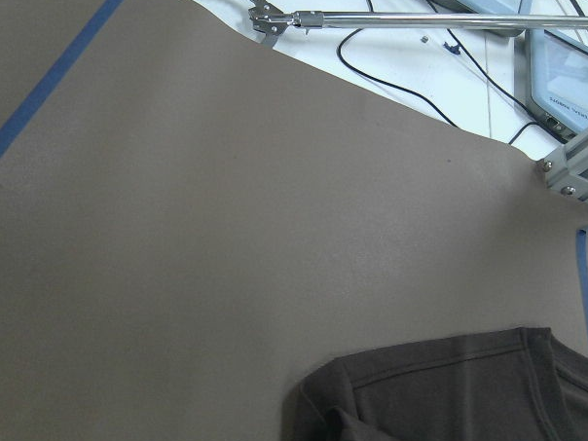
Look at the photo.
<question>For the point at <516, 114> and the point at <382, 357>, which is farther from the camera? Use a full sentence.</question>
<answer>Comparing the point at <516, 114> with the point at <382, 357>, the object at greater depth is the point at <516, 114>.</answer>
<question>For the point at <519, 360> and the point at <102, 269>, which is farther from the camera? Use a full sentence.</question>
<answer>Comparing the point at <519, 360> with the point at <102, 269>, the object at greater depth is the point at <519, 360>.</answer>
<question>how far is the point at <519, 360> from the point at <516, 114> in real life
Use a full sentence.</question>
<answer>distance from the point at <516, 114> to the point at <519, 360> is roughly 432 millimeters</answer>
<question>what depth is the point at <155, 256> at
Use a full sentence.</question>
<answer>The camera sees the point at <155, 256> at a depth of 244 millimeters.</answer>
<question>What's the camera's distance to the point at <63, 85>? Use a full sentence.</question>
<answer>The picture puts the point at <63, 85> at a depth of 279 millimeters.</answer>
<question>Is the point at <325, 320> in excess of 200 millimeters from the lens? True or false?</question>
<answer>True</answer>
<question>What's the straight distance from the point at <325, 320> over to the point at <63, 85>? Use a full sentence.</question>
<answer>Measured in 3D, the distance from the point at <325, 320> to the point at <63, 85> is 214 millimeters.</answer>
